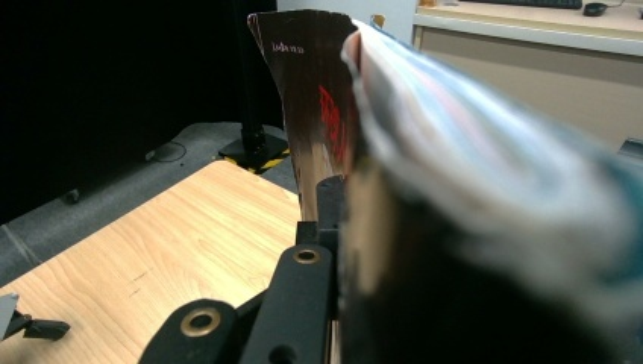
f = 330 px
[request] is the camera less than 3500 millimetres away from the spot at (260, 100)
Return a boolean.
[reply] True
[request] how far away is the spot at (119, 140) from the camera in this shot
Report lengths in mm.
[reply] 1526 millimetres from the camera.
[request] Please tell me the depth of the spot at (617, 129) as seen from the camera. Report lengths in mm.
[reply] 1139 millimetres from the camera.
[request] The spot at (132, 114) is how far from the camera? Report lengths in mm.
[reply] Its depth is about 1521 millimetres.
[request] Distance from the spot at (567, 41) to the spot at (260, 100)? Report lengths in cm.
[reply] Somewhere around 128.9 centimetres.
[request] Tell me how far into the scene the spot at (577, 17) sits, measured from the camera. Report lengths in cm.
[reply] Estimated at 112.6 centimetres.
